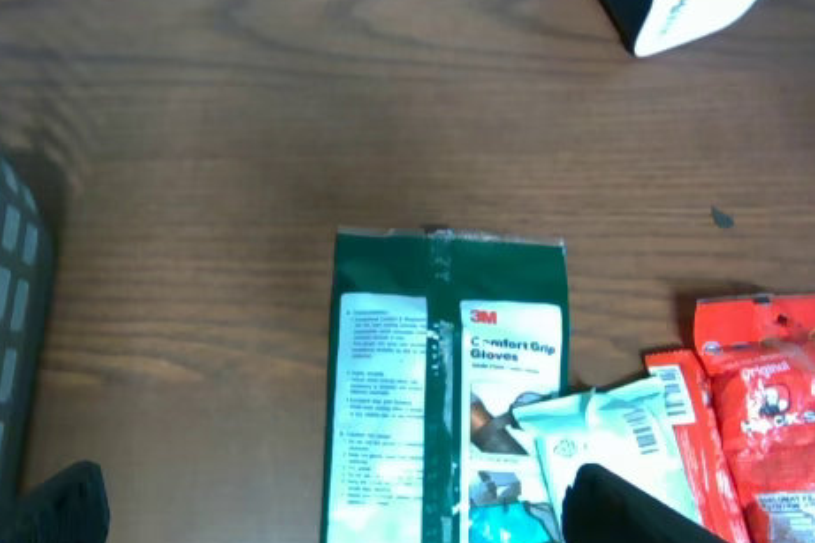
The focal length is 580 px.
Operator: If I nudge the gripper to the left, will it move toward the orange pack at (796, 354)?
Robot: no
Operator: If the gripper's fingertips can travel only 4 inches, is the green packet at (451, 315) out of reach?
Robot: yes
